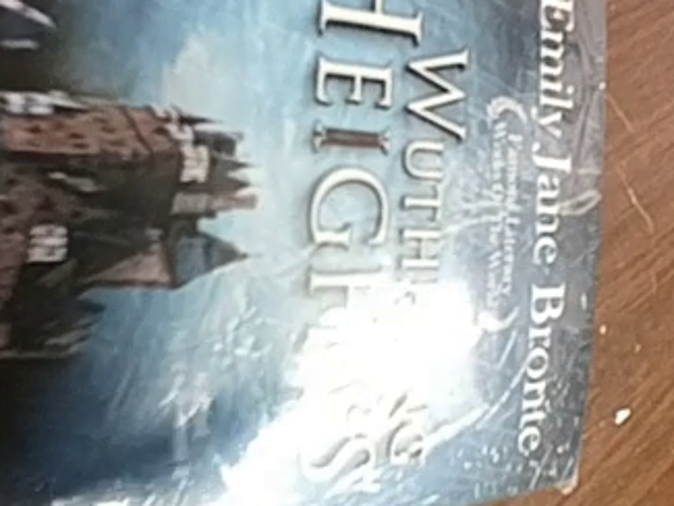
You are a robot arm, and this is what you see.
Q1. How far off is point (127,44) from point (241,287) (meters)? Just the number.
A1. 0.051

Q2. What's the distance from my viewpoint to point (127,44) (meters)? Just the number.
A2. 0.121

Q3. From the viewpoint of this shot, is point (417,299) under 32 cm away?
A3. Yes.

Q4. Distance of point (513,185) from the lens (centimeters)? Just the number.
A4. 15.7

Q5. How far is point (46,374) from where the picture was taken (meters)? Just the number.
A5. 0.119

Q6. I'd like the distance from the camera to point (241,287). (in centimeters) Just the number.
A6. 13.3

